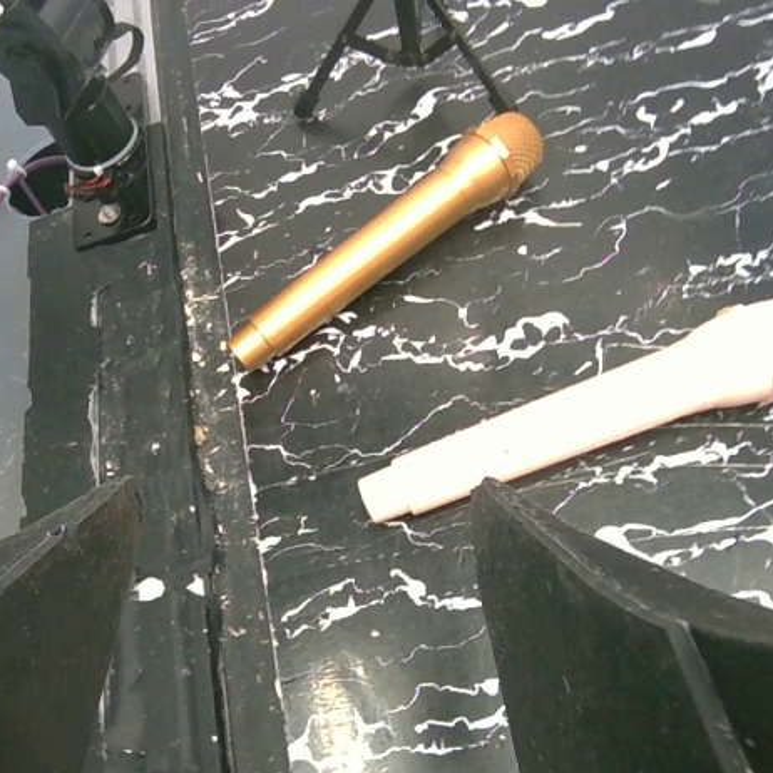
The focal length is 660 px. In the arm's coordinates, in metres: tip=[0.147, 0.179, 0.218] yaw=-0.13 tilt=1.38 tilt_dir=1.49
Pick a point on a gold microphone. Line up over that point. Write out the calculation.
Gold microphone: at (496, 154)
Where the gripper would land: (411, 644)
Error right in the picture ≈ 0.077 m
Error up in the picture ≈ 0.273 m
Picture right, in the arm's axes = (cos(yaw), sin(yaw)) = (cos(-0.13), sin(-0.13)) = (0.992, -0.130)
Picture up, in the arm's axes = (-sin(yaw), cos(yaw)) = (0.130, 0.992)
Move = error right × picture right + error up × picture up = 0.077 × (0.992, -0.130) + 0.273 × (0.130, 0.992) = (0.112, 0.261) m
Target = tip + move = (0.147, 0.179) + (0.112, 0.261) = (0.259, 0.440) m
Distance to move = √(0.112² + 0.261²) = 0.284 m
Lined up before moving (within 0.02 m)? 0.284 ≥ 0.02, so no
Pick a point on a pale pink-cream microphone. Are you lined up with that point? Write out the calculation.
Pale pink-cream microphone: at (760, 350)
Where the gripper would land: (411, 644)
Error right in the picture ≈ 0.176 m
Error up in the picture ≈ 0.115 m
Picture right, in the arm's axes = (cos(yaw), sin(yaw)) = (cos(-0.13), sin(-0.13)) = (0.992, -0.130)
Picture up, in the arm's axes = (-sin(yaw), cos(yaw)) = (0.130, 0.992)
Move = error right × picture right + error up × picture up = 0.176 × (0.992, -0.130) + 0.115 × (0.130, 0.992) = (0.190, 0.091) m
Target = tip + move = (0.147, 0.179) + (0.190, 0.091) = (0.337, 0.270) m
Distance to move = √(0.190² + 0.091²) = 0.211 m
Lined up (within 0.02 m)? 0.211 ≥ 0.02, so no
